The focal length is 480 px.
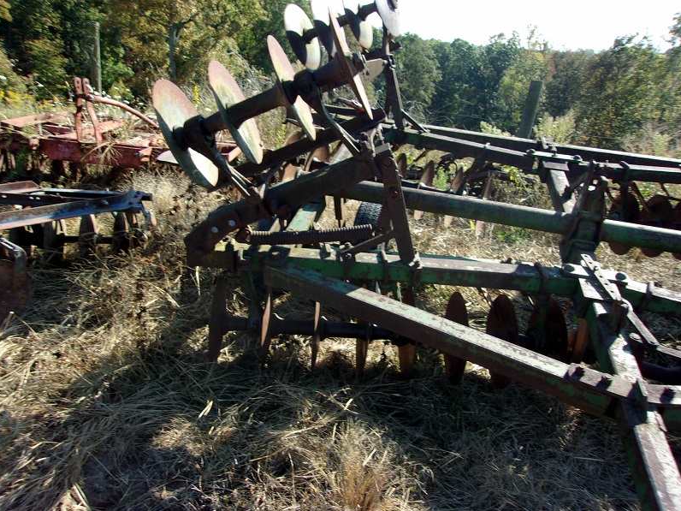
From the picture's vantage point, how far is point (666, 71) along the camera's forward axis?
10.3 meters

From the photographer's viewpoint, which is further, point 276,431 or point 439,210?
point 439,210

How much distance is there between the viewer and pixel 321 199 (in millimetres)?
3221

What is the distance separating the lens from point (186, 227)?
3856 millimetres

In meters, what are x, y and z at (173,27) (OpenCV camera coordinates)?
(-4.57, -6.21, 13.08)

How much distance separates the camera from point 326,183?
2174mm

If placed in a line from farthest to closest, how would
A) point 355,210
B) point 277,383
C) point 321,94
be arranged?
point 355,210, point 277,383, point 321,94

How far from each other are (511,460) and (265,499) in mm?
1112

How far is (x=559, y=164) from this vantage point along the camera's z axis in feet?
11.5

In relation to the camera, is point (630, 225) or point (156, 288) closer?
point (630, 225)

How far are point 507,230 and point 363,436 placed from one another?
3223mm

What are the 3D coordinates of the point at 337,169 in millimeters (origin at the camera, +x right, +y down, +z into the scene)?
(-14, -387, 2149)

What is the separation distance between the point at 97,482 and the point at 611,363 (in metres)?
2.11

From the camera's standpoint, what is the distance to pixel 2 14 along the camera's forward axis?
13677 mm

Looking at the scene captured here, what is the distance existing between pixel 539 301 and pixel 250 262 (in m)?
1.44

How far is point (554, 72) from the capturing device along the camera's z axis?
58.8ft

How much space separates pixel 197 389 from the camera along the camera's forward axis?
8.40ft

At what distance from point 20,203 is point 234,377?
1887 mm

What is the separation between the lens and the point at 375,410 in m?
2.47

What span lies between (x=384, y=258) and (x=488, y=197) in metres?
2.85

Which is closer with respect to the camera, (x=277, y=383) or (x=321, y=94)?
(x=321, y=94)

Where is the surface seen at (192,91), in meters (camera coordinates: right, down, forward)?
(-3.45, -3.82, 11.14)

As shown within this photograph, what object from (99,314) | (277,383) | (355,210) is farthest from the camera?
(355,210)
